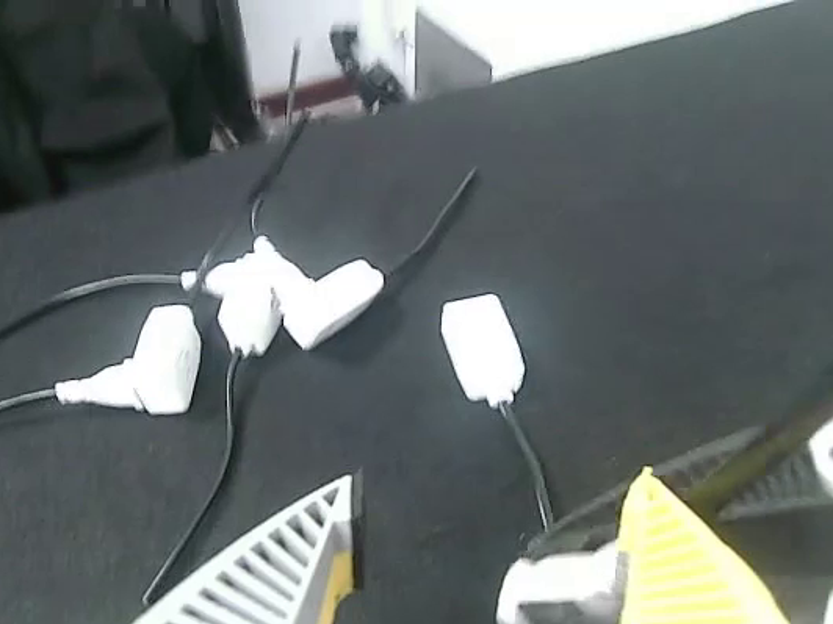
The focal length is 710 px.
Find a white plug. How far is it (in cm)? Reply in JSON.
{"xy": [479, 337], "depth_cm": 33.0}
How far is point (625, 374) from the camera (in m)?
0.333
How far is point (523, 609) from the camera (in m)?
0.146
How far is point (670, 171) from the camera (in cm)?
41.4
